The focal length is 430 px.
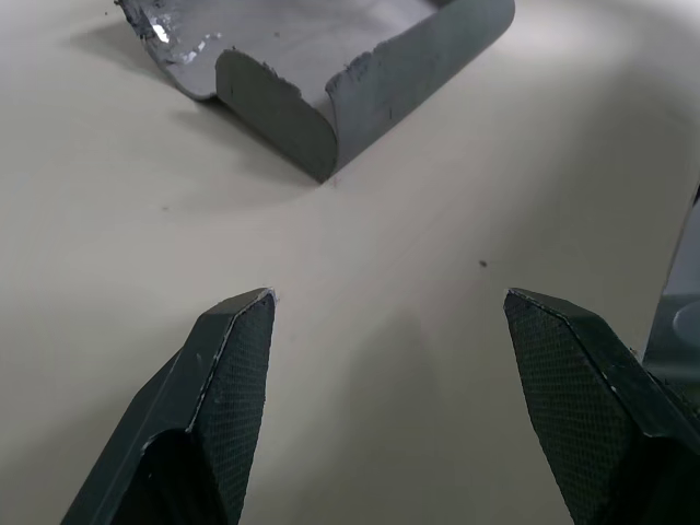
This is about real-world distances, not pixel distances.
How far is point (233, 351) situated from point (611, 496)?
6.2cm

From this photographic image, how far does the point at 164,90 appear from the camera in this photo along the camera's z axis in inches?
6.78

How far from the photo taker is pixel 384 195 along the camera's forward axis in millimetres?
157

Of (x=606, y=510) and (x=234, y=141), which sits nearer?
(x=606, y=510)

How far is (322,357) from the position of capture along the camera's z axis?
0.378 ft

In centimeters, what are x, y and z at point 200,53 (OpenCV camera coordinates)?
(-6.7, -9.4, 18.7)

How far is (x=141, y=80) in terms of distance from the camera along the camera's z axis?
0.568 ft

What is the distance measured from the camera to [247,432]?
7.5 cm

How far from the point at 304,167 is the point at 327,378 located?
0.082 meters

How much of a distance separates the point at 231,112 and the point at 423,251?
0.096 metres

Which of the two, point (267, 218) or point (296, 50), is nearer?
point (267, 218)

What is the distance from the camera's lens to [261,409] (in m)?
0.085

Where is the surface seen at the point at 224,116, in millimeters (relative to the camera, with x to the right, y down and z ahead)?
(-50, -59, 169)

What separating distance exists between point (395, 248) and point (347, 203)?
0.081 ft

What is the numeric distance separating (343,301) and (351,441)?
1.58 inches

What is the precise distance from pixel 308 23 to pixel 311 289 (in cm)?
15.1

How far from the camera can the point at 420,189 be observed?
162 millimetres

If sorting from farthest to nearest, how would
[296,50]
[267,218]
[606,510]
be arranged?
[296,50] → [267,218] → [606,510]

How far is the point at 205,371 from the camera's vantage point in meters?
0.064

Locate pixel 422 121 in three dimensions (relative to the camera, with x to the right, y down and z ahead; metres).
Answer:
(0.031, -0.063, 0.187)

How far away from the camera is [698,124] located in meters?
0.221

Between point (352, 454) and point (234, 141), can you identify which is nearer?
point (352, 454)

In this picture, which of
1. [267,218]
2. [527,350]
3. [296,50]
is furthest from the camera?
[296,50]
